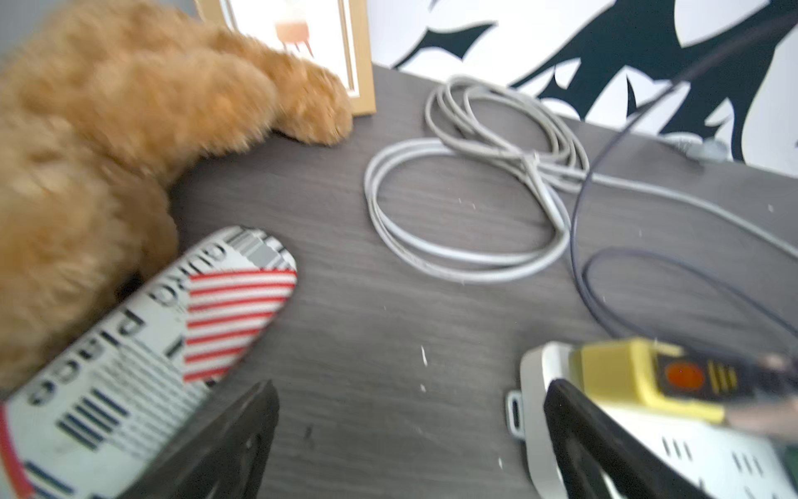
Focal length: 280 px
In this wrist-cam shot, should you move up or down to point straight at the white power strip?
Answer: down
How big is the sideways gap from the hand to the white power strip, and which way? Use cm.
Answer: 16.9cm right
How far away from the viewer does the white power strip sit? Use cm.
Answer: 14.5cm
